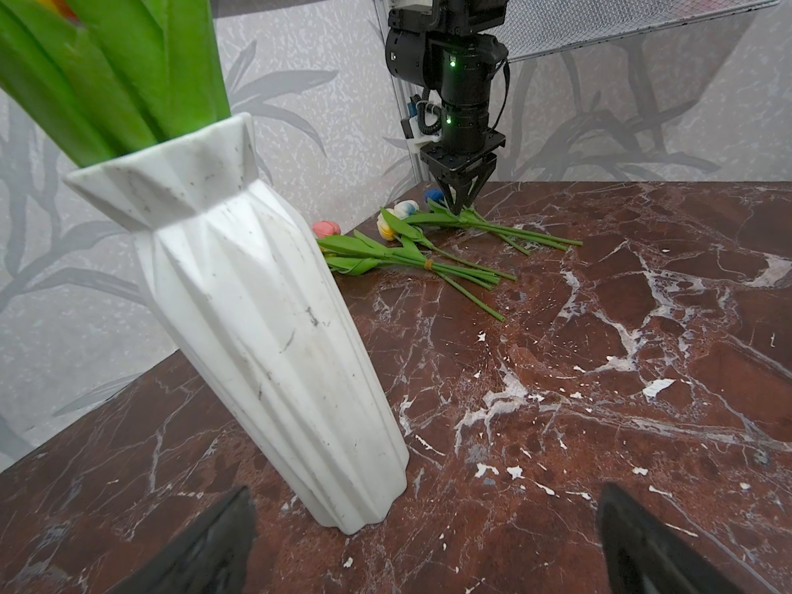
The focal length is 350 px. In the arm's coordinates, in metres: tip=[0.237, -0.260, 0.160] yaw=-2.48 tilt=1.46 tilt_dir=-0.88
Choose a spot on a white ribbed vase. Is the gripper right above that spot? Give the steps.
White ribbed vase: at (265, 330)
Where the gripper would land: below the picture
Gap right in the picture ≈ -0.070 m
Gap up in the picture ≈ 0.077 m
Picture right, in the arm's axes = (cos(yaw), sin(yaw)) = (cos(-2.48), sin(-2.48)) = (-0.789, -0.614)
Picture up, in the arm's axes = (-sin(yaw), cos(yaw)) = (0.614, -0.789)
Move = gap right * picture right + gap up * picture up = -0.070 * (-0.789, -0.614) + 0.077 * (0.614, -0.789) = (0.103, -0.018) m
Goal = tip + move = (0.237, -0.260) + (0.103, -0.018) = (0.340, -0.278) m
Length of the move = sqrt(0.103^2 + (-0.018)^2) = 0.105 m
Lined up (within 0.02 m)? 0.105 >= 0.02, so no
